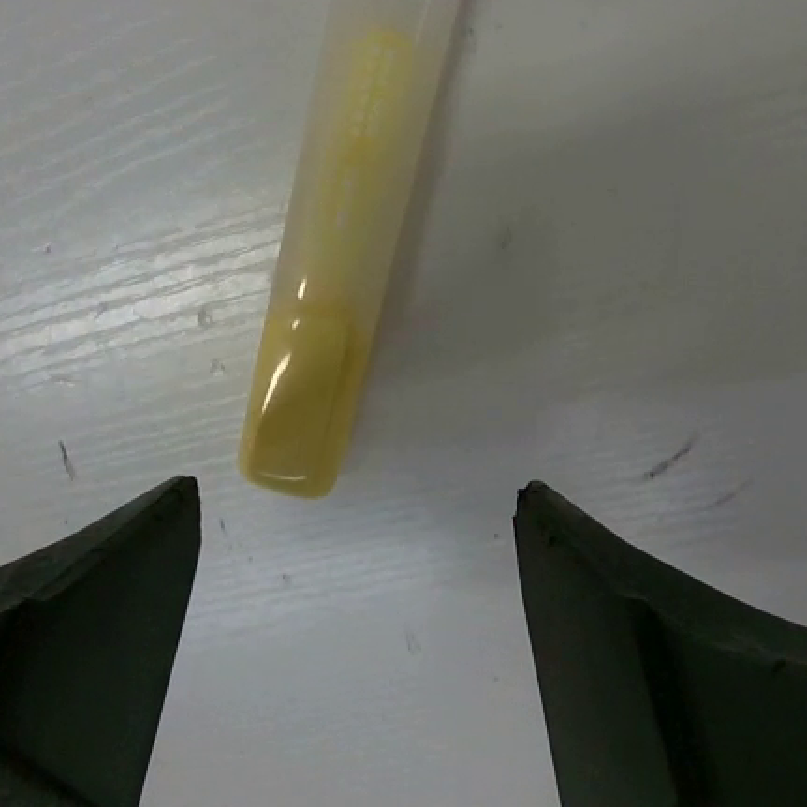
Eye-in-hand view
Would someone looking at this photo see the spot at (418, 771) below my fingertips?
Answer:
yes
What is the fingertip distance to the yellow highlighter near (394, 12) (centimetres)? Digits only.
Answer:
10
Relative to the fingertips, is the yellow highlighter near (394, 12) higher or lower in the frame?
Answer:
higher
